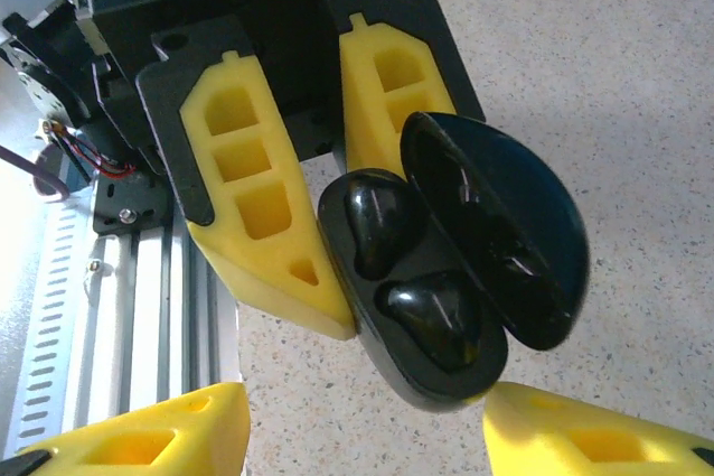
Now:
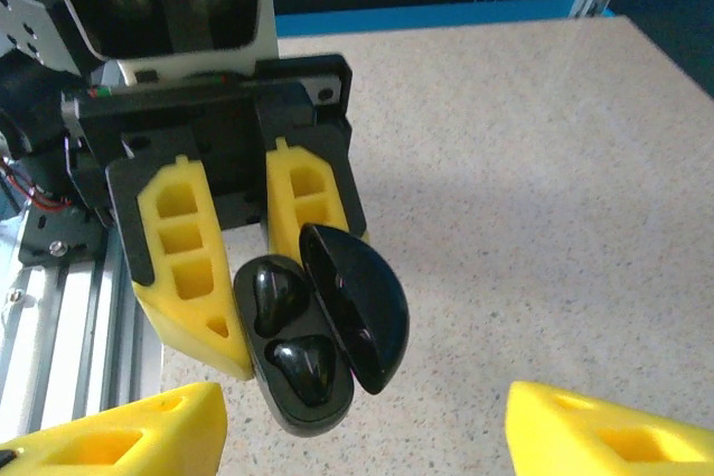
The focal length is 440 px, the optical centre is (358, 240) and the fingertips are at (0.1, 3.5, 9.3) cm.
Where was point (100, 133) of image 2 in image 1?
[127, 44]
